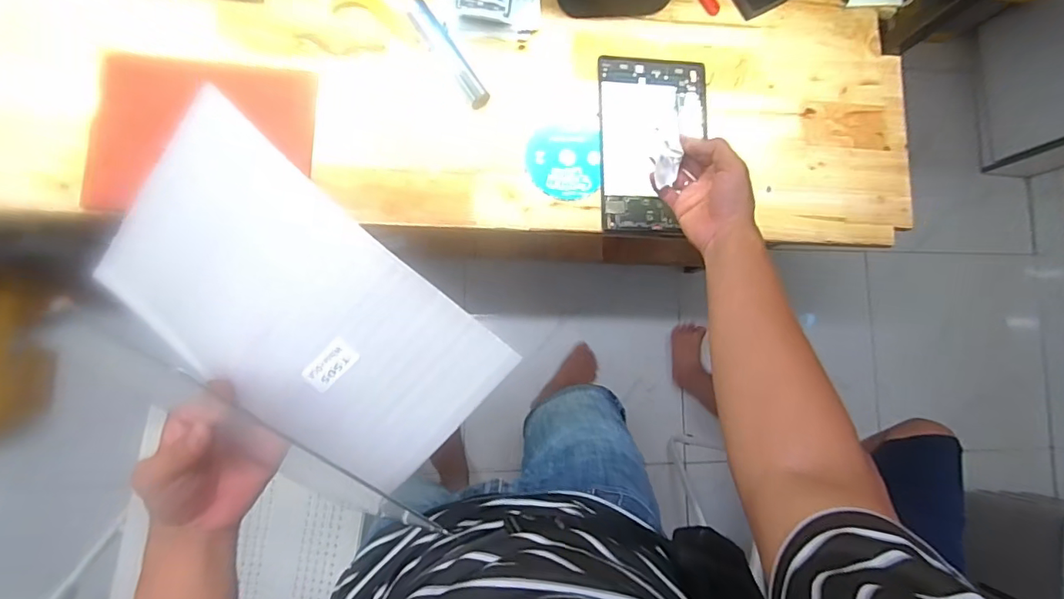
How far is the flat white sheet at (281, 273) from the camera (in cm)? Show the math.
Endpoints: (141, 186), (438, 446)
Real span: about 27.0 cm
Span in the image = sqrt((438 - 141)^2 + (446 - 186)^2) = 395 px
Focal length: about 510 px
Depth = focal length * real span / span in the image = 510 * 27.0 / 395 = 34.9 cm
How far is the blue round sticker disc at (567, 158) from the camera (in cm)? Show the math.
Endpoints: (524, 163), (600, 163)
Real span: about 10.4 cm
Span in the image = 600 - 524 = 76 px
Depth = focal length * real span / span in the image = 510 * 10.4 / 76 = 69.8 cm
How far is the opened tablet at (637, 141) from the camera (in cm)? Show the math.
Endpoints: (649, 59), (649, 233)
Real span: about 23.8 cm
Span in the image = 233 - 59 = 174 px
Depth = focal length * real span / span in the image = 510 * 23.8 / 174 = 69.8 cm
